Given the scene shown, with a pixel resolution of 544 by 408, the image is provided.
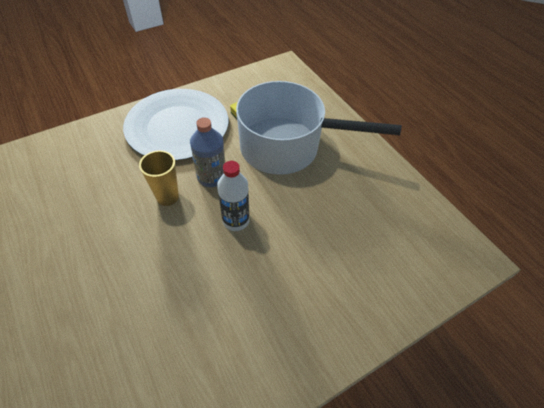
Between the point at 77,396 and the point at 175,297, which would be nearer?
the point at 77,396

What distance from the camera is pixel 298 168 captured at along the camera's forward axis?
92.9 centimetres

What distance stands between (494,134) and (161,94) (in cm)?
189.1

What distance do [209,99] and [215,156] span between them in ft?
0.971

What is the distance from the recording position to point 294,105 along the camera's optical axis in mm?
998

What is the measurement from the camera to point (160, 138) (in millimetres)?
986

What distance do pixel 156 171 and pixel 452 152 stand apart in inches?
68.78

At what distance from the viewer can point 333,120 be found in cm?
87.2

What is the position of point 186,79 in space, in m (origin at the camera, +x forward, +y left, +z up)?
(2.413, 0.519, 0.759)

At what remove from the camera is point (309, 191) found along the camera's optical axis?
903 mm

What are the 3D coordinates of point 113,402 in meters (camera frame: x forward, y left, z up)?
(0.638, 0.254, -0.319)

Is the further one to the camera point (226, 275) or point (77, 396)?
point (226, 275)

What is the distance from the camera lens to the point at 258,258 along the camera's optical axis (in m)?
0.799

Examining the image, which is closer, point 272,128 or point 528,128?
point 272,128

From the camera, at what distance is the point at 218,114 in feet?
3.377

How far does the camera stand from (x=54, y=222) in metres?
0.837

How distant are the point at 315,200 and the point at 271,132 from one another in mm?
235
